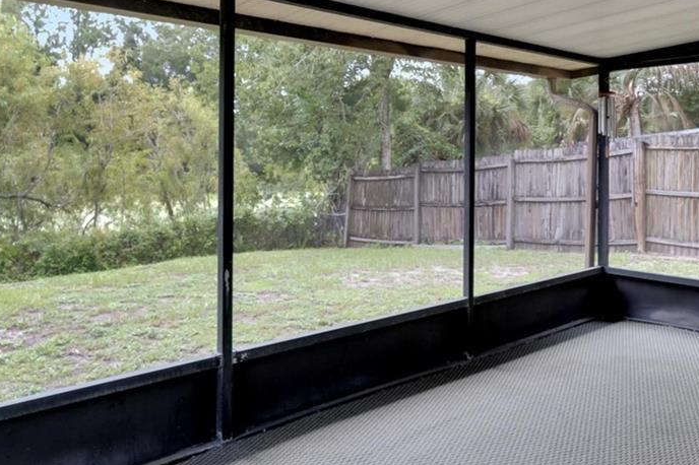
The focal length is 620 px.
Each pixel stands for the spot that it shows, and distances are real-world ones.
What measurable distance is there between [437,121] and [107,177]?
16.2 ft

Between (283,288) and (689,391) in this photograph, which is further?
(283,288)

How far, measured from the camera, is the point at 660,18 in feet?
11.8

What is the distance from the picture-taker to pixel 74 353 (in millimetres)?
4545

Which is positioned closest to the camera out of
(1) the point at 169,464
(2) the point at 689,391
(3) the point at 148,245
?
(1) the point at 169,464

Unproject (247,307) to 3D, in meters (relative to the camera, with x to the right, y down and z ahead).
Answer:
(-0.82, 0.59, 5.56)

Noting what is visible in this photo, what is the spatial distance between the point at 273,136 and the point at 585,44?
3861 mm

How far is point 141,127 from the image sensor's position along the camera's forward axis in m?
5.16

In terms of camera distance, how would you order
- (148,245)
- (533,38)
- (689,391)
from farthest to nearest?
(148,245)
(533,38)
(689,391)

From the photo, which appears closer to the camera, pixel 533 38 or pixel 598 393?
pixel 598 393

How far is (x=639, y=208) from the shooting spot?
640 centimetres

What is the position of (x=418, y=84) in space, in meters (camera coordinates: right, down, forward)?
(1.03, -2.16, 8.59)

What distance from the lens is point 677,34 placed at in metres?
4.03

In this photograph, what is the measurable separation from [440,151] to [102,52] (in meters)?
4.74

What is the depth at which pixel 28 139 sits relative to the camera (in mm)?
4608

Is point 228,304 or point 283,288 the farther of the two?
point 283,288

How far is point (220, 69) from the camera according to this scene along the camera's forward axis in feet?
9.81

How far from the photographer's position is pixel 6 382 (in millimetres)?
4219

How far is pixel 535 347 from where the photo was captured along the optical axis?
4.52 meters

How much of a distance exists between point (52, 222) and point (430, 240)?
167 inches

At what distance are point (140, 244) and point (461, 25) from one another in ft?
10.4

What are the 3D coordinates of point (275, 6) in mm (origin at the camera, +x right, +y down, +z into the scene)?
(-394, -1285, 3387)

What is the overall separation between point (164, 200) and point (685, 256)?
5124 mm
